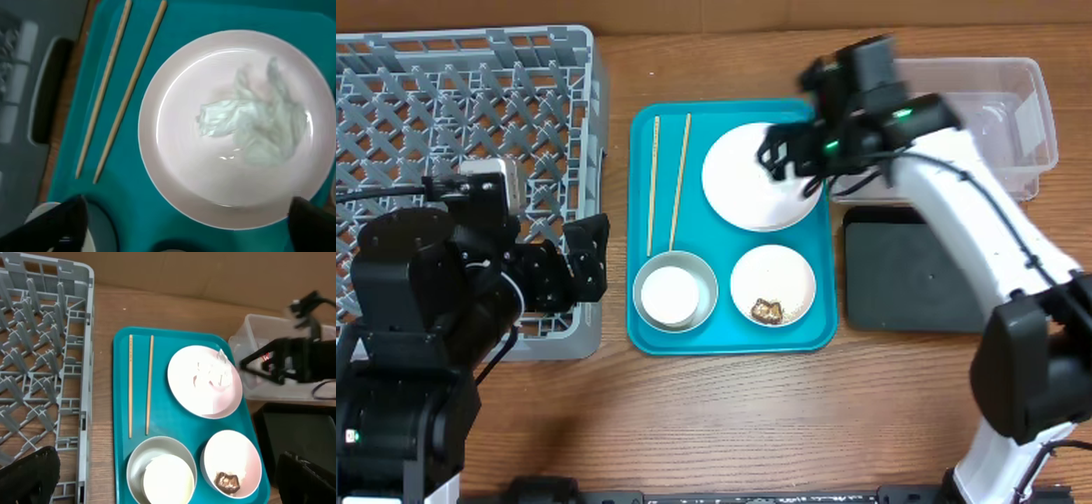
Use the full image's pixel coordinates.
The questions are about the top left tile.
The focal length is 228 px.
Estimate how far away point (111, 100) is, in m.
0.29
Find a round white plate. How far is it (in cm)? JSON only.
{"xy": [183, 168], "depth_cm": 24.3}
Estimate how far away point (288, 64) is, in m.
0.20
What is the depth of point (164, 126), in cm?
25.2
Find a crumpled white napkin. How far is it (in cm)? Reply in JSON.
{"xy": [255, 126], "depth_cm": 22.0}
